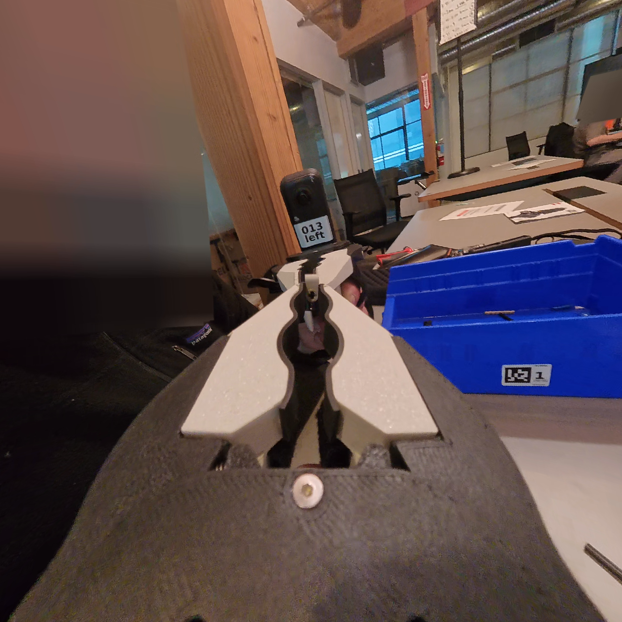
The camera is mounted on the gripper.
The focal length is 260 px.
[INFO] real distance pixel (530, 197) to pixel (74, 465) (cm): 165
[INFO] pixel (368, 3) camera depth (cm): 389
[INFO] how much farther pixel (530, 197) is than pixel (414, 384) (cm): 110
